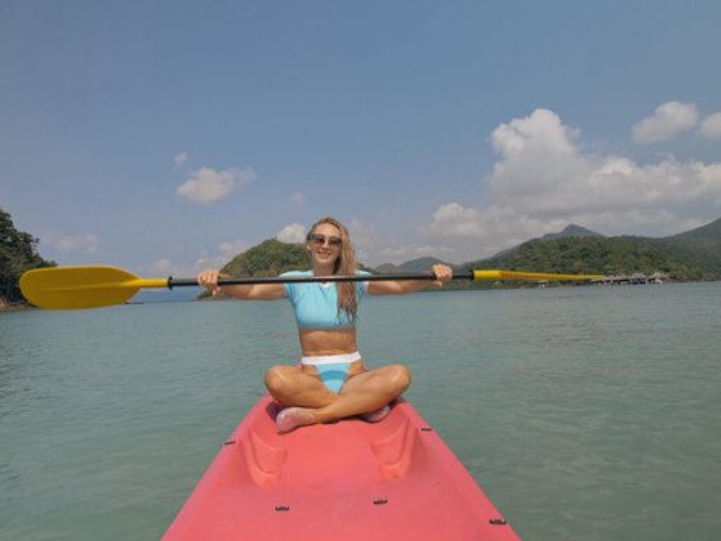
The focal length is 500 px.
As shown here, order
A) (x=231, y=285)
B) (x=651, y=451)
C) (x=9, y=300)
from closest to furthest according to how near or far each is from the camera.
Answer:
(x=231, y=285) < (x=651, y=451) < (x=9, y=300)

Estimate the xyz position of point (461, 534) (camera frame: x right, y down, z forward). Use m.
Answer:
(0.47, 1.22, 2.34)

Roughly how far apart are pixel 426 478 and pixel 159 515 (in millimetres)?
2584

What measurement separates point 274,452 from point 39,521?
2.44m

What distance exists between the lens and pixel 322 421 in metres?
3.72

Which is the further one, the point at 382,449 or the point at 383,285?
the point at 383,285

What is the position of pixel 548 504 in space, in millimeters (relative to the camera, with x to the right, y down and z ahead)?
(1581, 1984, 4299)

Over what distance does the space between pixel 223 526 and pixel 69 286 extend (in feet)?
14.0

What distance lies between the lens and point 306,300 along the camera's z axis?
14.6 feet

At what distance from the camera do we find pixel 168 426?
7242 mm

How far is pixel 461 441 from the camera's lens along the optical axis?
6182 millimetres

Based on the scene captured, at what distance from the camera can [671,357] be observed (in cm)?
1273

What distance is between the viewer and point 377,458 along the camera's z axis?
132 inches

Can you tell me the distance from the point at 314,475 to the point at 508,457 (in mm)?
3114

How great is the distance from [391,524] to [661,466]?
4.01 meters

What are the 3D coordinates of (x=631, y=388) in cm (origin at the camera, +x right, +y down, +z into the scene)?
(482, 210, 913)

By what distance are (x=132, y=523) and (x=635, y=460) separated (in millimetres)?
4931

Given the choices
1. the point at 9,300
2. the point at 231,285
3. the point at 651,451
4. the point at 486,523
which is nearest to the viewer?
the point at 486,523

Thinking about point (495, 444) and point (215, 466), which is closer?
point (215, 466)

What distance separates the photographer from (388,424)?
3779 mm

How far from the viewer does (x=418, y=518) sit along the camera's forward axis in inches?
99.1

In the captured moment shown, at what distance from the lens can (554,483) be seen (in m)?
4.74
